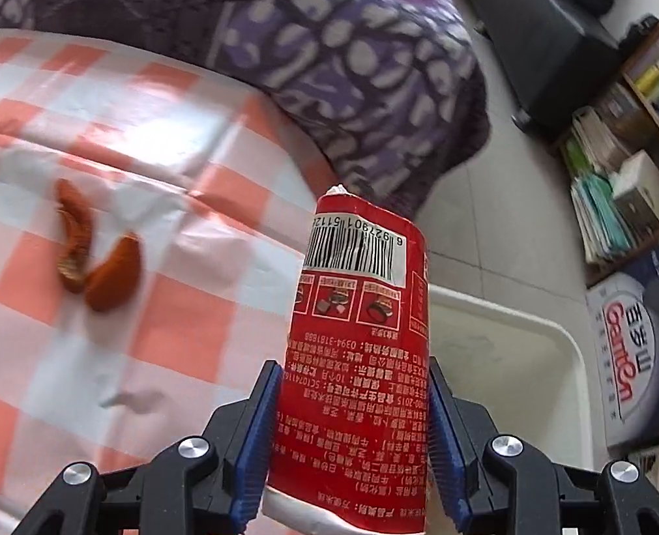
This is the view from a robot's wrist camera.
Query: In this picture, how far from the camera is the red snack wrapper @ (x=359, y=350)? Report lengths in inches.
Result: 4.0 inches
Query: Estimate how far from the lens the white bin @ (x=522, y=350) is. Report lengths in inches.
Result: 14.2 inches
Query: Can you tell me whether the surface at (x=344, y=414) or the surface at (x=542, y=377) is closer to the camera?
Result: the surface at (x=344, y=414)
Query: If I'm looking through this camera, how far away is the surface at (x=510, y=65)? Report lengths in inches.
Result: 44.0 inches
